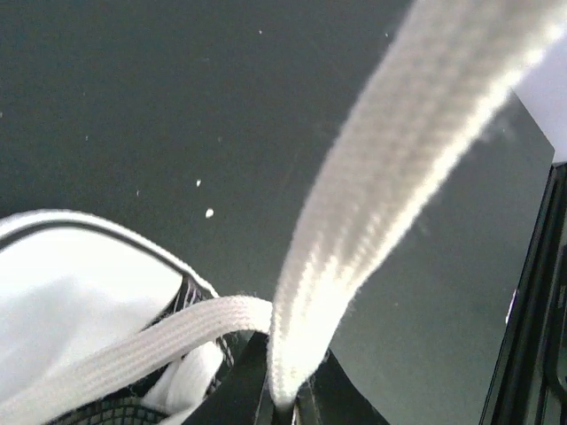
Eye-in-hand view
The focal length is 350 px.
- Estimate how far from the lens the spot at pixel column 212, row 81 is. I need it in m.
- roughly 0.213 meters
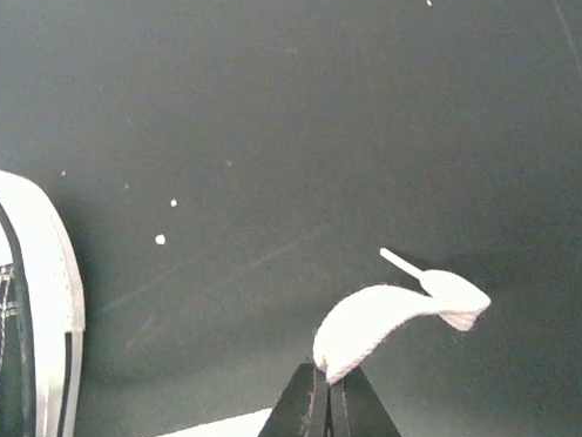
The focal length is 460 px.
- Estimate how far from the lens the spot at pixel column 256, row 101 is. I need it in m.
- roughly 0.204 meters
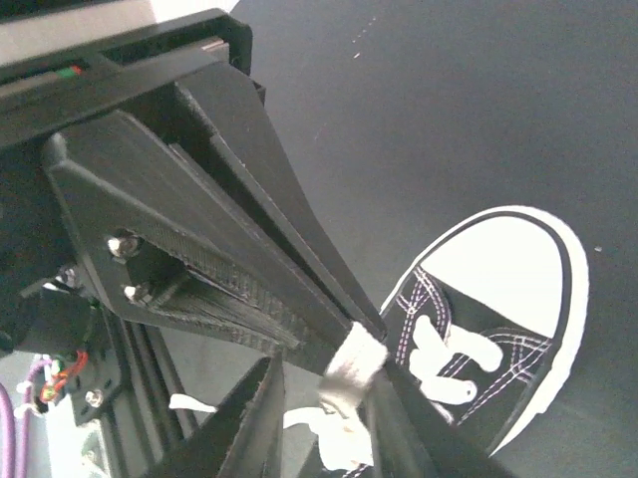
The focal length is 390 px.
- Estimate how far from the lens the spot at pixel column 106, row 186 is. I need it in m.
- roughly 0.074 meters
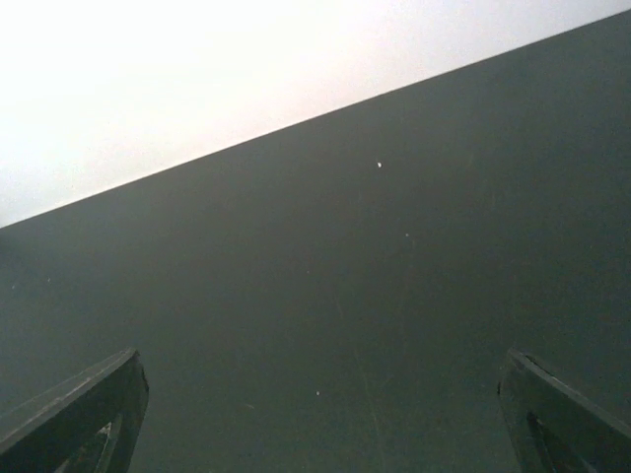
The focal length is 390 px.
- Estimate how far from the lens the spot at pixel column 195, row 404 is. I need it in m.
- roughly 0.345 meters
